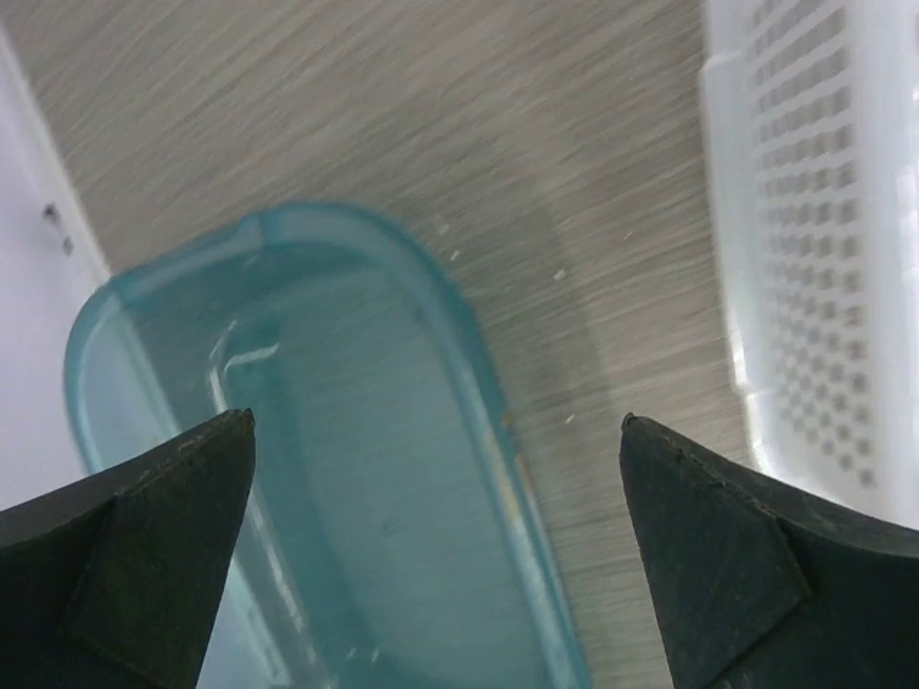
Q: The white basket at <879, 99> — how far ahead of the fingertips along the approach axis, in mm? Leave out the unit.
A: 68
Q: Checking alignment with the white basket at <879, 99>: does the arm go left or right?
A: right
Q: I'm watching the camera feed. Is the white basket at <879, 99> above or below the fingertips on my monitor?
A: above
